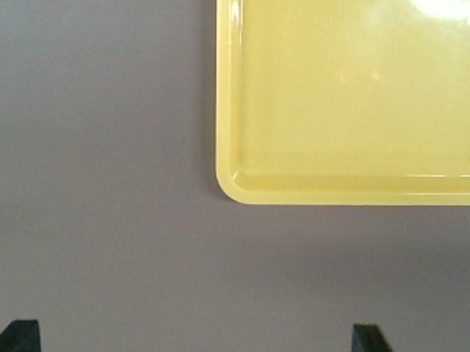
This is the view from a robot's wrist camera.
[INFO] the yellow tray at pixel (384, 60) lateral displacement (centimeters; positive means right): 16.9
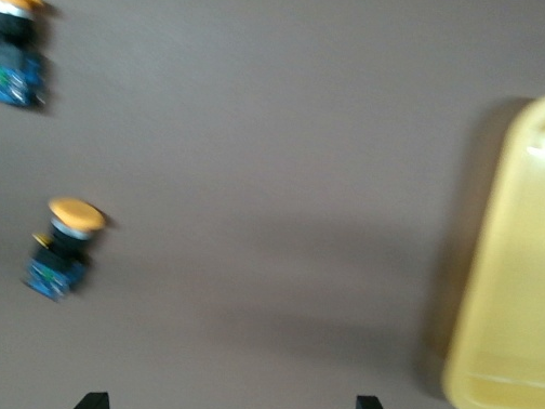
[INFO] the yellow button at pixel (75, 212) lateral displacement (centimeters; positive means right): -13.8
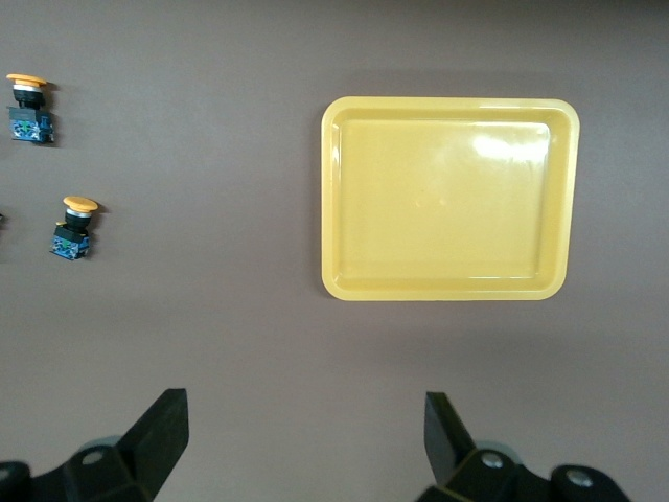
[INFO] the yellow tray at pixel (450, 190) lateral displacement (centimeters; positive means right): 17.0
